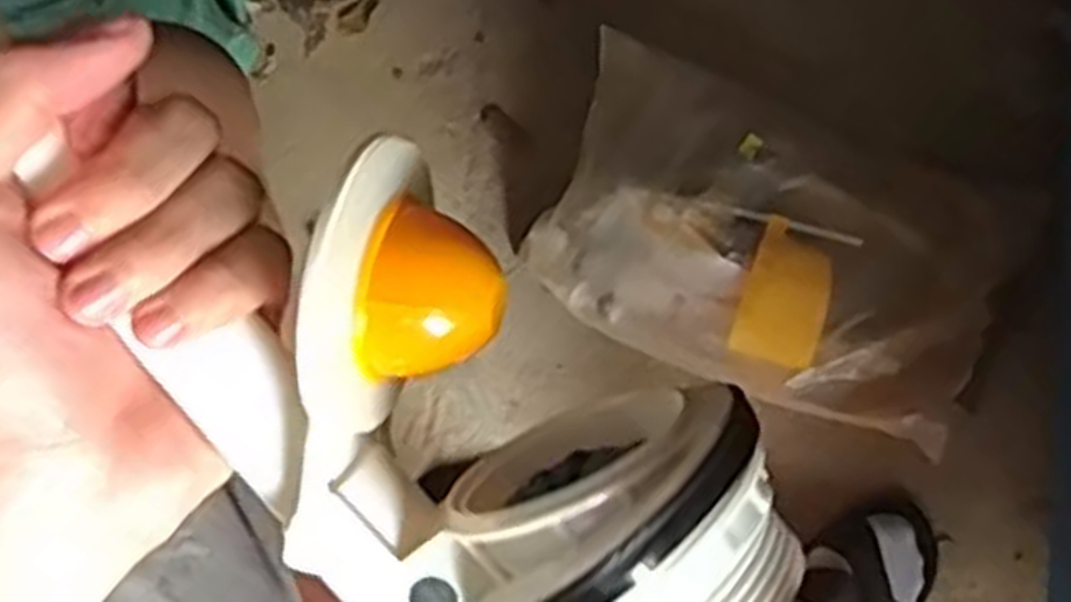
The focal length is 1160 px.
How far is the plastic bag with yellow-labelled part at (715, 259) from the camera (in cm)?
95.1
